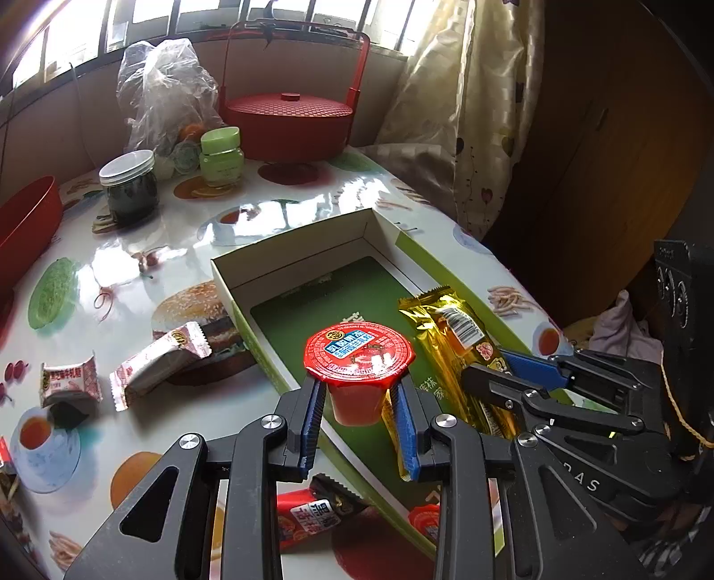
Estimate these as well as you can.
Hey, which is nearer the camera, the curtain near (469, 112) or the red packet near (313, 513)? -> The closer one is the red packet.
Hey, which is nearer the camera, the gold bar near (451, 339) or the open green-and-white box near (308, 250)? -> The closer one is the gold bar.
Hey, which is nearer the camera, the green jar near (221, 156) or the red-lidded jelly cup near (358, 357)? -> The closer one is the red-lidded jelly cup.
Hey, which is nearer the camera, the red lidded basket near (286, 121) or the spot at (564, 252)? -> The closer one is the red lidded basket near (286, 121).
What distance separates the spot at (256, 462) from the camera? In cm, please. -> 6.1 cm.
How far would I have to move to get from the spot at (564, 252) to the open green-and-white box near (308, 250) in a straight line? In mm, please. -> ~885 mm
